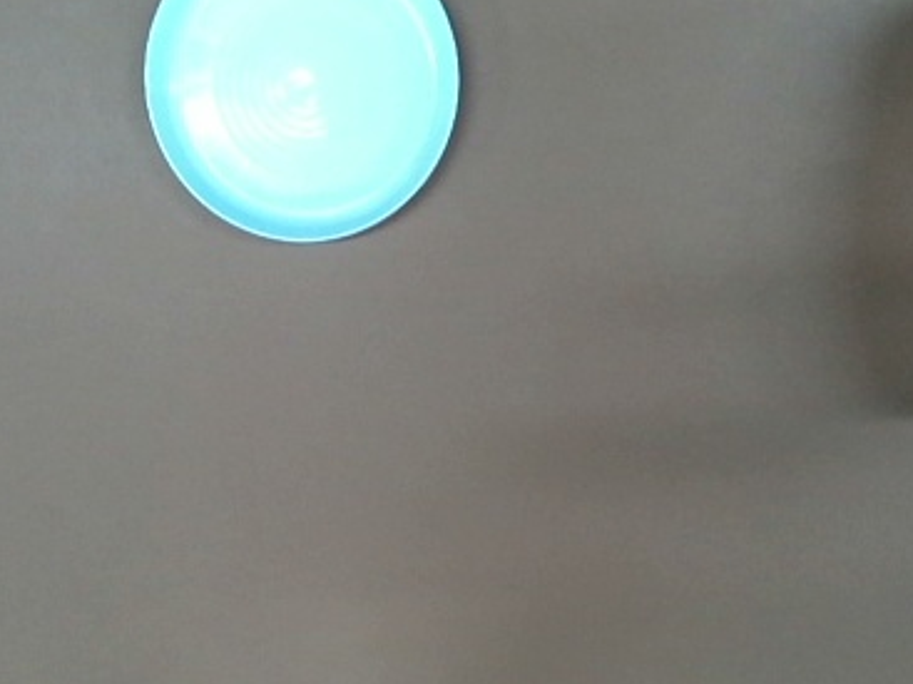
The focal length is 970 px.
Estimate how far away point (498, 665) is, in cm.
66.2
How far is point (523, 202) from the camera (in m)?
0.593
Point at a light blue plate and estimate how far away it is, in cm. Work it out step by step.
Position in the image: (302, 75)
Opposite edges: (145, 78), (458, 78)
Size in the image = 458 - 145 = 313 px
Actual size ≈ 18.5 cm
Depth = focal length · actual size / size in the image = 970 · 18.5 / 313 = 57.3 cm
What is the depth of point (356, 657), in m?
0.664
